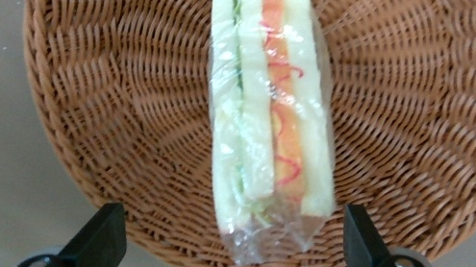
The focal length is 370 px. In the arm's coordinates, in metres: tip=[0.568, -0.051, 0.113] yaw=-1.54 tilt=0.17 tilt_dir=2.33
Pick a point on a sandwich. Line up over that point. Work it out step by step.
Sandwich: at (267, 96)
Spot straight below the gripper: (237, 209)
Offset right in the picture ≈ 0.014 m
Offset up in the picture ≈ 0.050 m
Picture right, in the arm's axes = (cos(yaw), sin(yaw)) = (cos(-1.54), sin(-1.54)) = (0.031, -1.000)
Picture up, in the arm's axes = (-sin(yaw), cos(yaw)) = (1.000, 0.031)
Move = offset right × picture right + offset up × picture up = 0.014 × (0.031, -1.000) + 0.050 × (1.000, 0.031) = (0.050, -0.012) m
New position = tip + move = (0.568, -0.051) + (0.050, -0.012) = (0.618, -0.063) m
Length of the move = √(0.050² + (-0.012)²) = 0.051 m
Lined up to begin with (within 0.02 m)? 0.051 ≥ 0.02, so no
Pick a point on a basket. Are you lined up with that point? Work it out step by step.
Basket: at (426, 47)
Spot straight below the gripper: (237, 209)
Offset right in the picture ≈ 0.103 m
Offset up in the picture ≈ 0.056 m
Picture right, in the arm's axes = (cos(yaw), sin(yaw)) = (cos(-1.54), sin(-1.54)) = (0.031, -1.000)
Picture up, in the arm's axes = (-sin(yaw), cos(yaw)) = (1.000, 0.031)
Move = offset right × picture right + offset up × picture up = 0.103 × (0.031, -1.000) + 0.056 × (1.000, 0.031) = (0.059, -0.101) m
New position = tip + move = (0.568, -0.051) + (0.059, -0.101) = (0.627, -0.152) m
Length of the move = √(0.059² + (-0.101)²) = 0.117 m
Lined up (within 0.02 m)? 0.117 ≥ 0.02, so no
